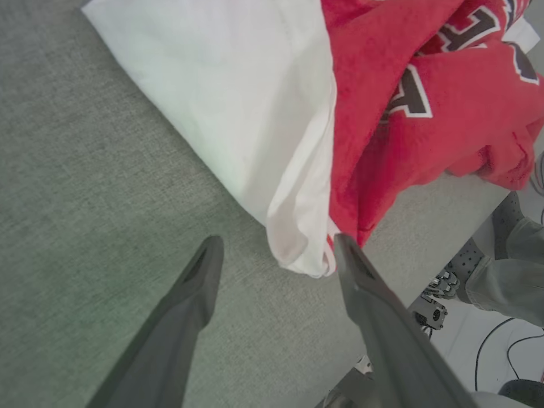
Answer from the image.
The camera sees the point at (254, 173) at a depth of 11.9cm.
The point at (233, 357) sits 14.4cm from the camera.
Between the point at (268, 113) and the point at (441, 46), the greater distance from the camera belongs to the point at (441, 46).
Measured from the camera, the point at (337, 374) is 18.2cm away.
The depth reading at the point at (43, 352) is 10.5cm.
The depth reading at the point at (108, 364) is 11.7cm.
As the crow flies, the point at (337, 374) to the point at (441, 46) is 20.8cm.
